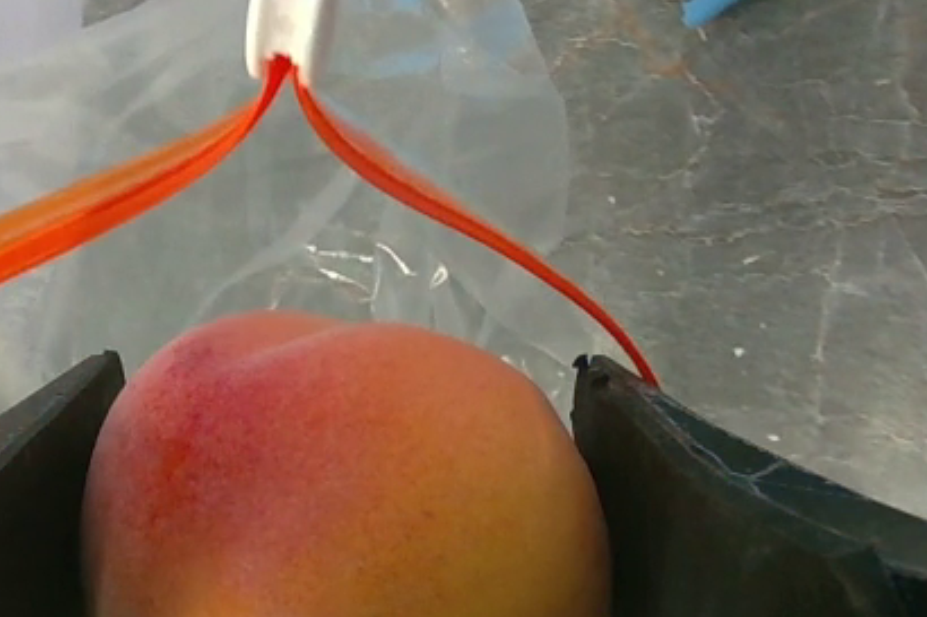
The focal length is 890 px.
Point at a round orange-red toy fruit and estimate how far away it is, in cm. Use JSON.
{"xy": [340, 559], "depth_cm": 9.5}
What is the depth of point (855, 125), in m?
0.227
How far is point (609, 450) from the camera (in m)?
0.126
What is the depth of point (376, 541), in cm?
9.6
